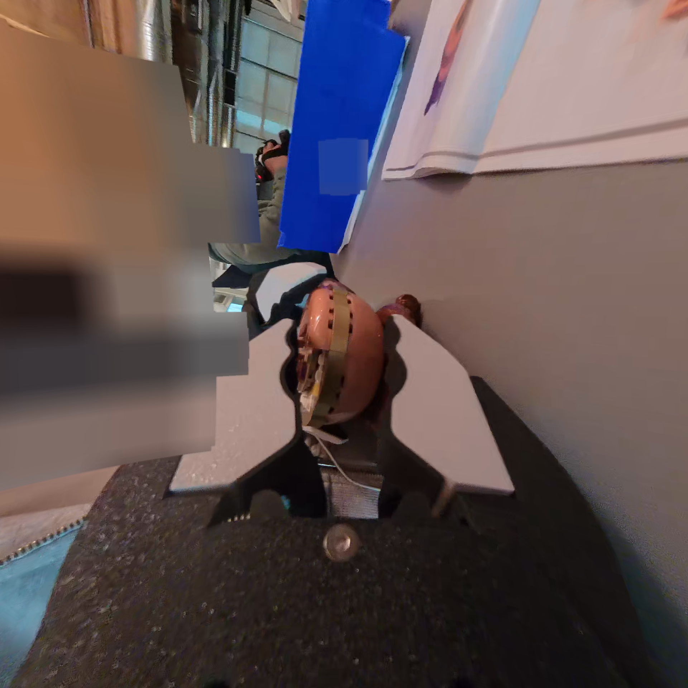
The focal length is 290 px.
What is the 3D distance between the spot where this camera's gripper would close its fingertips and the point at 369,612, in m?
0.113

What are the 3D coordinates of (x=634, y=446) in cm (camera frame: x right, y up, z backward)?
(7.1, -2.5, -7.0)

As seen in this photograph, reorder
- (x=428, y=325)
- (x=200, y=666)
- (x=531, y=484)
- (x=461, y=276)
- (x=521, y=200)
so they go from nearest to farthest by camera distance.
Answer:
(x=200, y=666) → (x=531, y=484) → (x=521, y=200) → (x=461, y=276) → (x=428, y=325)

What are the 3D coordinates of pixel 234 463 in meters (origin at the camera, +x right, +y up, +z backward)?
(-0.025, -0.027, -0.066)

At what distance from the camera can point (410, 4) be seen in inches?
13.26

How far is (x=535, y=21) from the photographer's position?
0.419ft

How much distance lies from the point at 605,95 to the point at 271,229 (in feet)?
2.804

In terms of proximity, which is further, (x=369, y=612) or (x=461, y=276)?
(x=461, y=276)

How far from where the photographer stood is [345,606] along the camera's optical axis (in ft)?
0.139

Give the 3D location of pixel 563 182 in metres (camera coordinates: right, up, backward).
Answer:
(0.077, 0.057, -0.101)

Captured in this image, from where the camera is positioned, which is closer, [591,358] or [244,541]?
[244,541]

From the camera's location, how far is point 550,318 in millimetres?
97

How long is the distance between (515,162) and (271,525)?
0.519ft

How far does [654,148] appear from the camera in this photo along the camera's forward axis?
0.076 meters

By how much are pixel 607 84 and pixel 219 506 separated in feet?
0.532

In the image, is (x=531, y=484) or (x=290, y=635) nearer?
(x=290, y=635)

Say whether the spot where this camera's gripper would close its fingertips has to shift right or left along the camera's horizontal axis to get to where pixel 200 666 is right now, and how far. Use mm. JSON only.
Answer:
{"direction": "left", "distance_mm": 17}

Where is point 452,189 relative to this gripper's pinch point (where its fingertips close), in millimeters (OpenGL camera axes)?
(67, 83, -31)

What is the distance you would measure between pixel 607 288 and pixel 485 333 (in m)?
0.047

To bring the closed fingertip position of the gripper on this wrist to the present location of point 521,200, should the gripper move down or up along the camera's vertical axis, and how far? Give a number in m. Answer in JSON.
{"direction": "up", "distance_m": 0.049}

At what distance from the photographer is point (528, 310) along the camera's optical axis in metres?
0.106

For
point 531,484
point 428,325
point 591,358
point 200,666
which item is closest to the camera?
point 200,666

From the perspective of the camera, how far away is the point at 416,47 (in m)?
0.285

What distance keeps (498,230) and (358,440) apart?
7.63 inches

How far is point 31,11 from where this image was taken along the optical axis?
2.486 meters

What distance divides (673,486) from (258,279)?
8.49 inches

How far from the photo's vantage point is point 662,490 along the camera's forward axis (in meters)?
0.064
